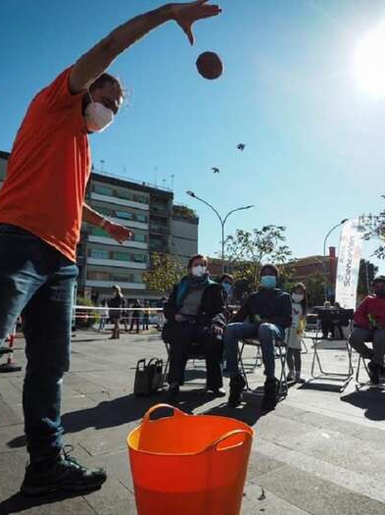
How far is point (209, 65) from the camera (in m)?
2.648
